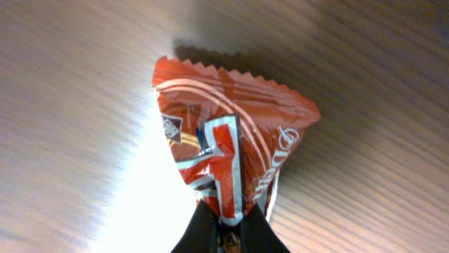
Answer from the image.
> Could you tell me the width of the packet?
The packet is roughly 4.8 cm across.
> What is the distance between the camera and the packet?
The camera is separated from the packet by 7.4 cm.
